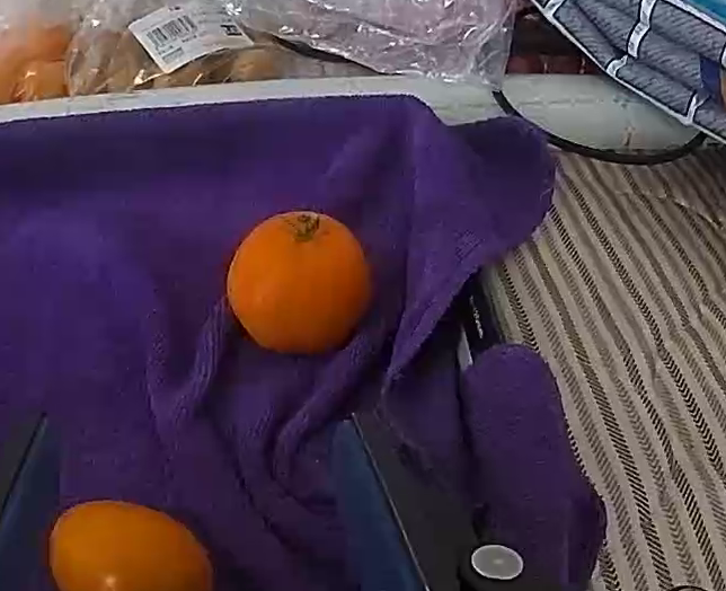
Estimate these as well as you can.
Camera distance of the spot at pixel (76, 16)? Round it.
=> Close to 0.33 m.
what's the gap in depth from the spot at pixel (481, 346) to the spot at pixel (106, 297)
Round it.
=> Something like 0.04 m.
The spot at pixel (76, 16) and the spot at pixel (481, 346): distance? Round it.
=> Looks like 0.29 m.
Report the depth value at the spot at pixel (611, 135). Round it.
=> About 0.28 m from the camera.
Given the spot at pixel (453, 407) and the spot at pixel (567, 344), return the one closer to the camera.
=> The nearer one is the spot at pixel (453, 407).
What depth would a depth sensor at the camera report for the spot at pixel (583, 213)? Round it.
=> I'd say 0.27 m.
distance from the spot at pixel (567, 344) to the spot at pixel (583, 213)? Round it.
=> It's about 0.07 m.
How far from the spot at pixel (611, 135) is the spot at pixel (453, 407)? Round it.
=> I'd say 0.16 m.
